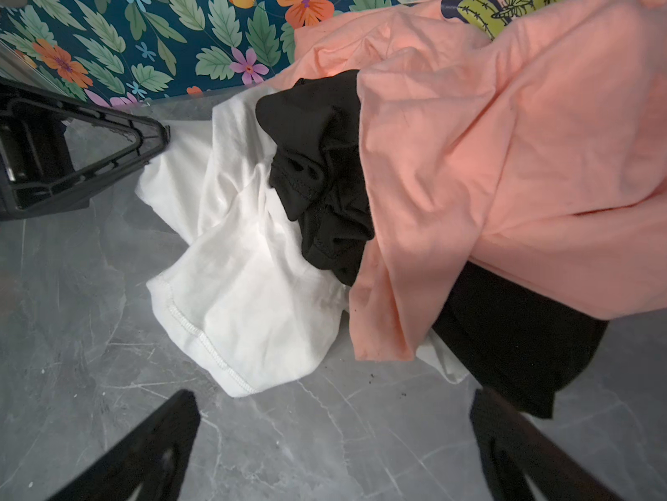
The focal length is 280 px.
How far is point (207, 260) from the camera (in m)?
0.19
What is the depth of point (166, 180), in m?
0.17
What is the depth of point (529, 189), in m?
0.16
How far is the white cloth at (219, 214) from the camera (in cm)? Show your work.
Physical size ≈ 18.4 cm
Edges: (186, 121), (280, 384)
Size in pixels = √((280 - 186)² + (384 - 121)²) = 279 px
Distance = focal length · physical size / size in pixels = 280 · 18.4 / 279 = 18.5 cm
